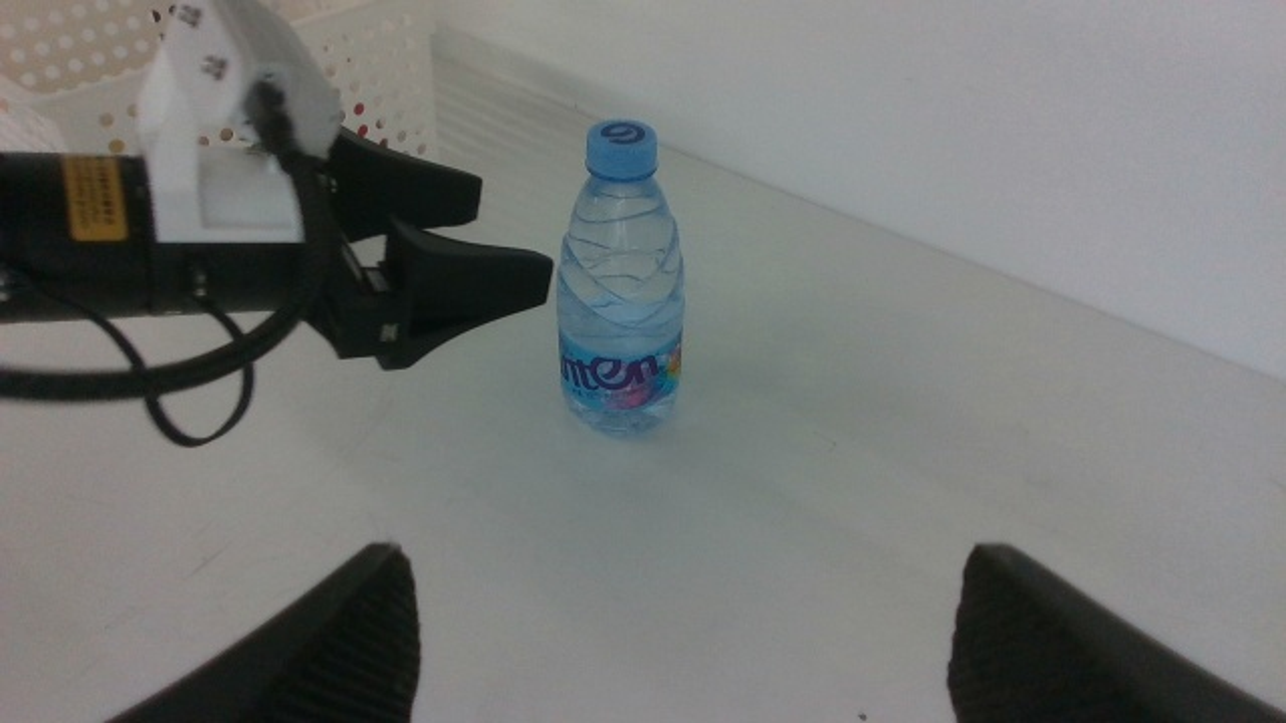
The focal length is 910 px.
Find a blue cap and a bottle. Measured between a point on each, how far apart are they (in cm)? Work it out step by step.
Blue cap: at (623, 139), depth ≈ 39.9 cm
Bottle: at (623, 260), depth ≈ 42.5 cm
Difference in the image plane ≈ 5.0 cm
Depth difference = 42.5 - 39.9 = 2.6 cm
Straight-line distance = √(difference in the image plane² + depth difference²) = √(5.0² + 2.6²) = 5.6 cm
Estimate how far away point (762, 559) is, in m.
0.439
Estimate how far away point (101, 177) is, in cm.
29.3
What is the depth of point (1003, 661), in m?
0.103
